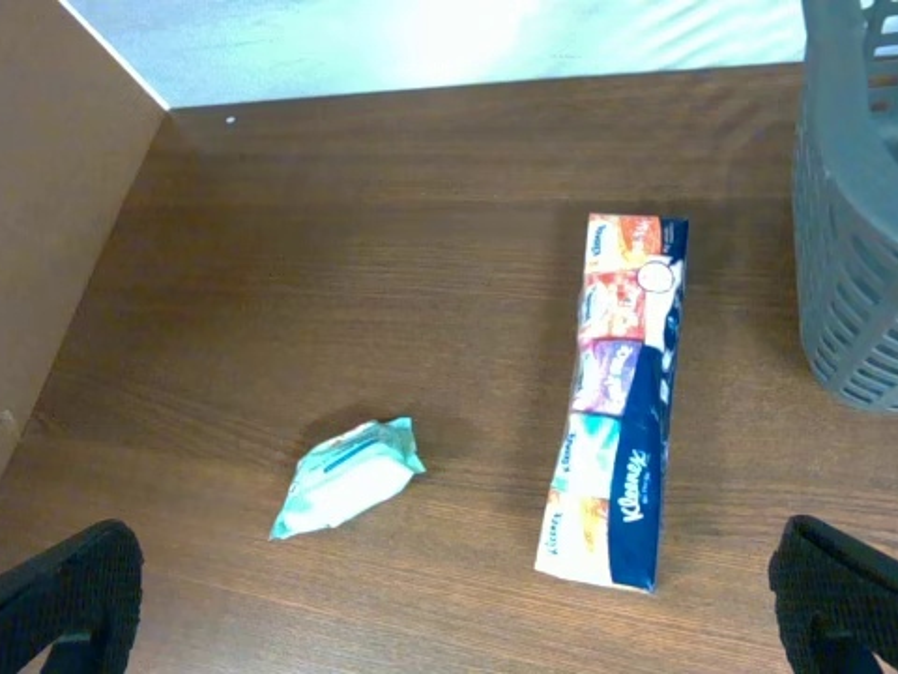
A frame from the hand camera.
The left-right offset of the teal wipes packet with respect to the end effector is 8.9 cm left.
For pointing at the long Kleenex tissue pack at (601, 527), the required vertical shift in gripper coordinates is down.
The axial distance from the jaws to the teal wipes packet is 29.2 cm.
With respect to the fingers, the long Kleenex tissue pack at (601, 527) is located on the right.
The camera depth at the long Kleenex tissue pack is 38.2 cm.
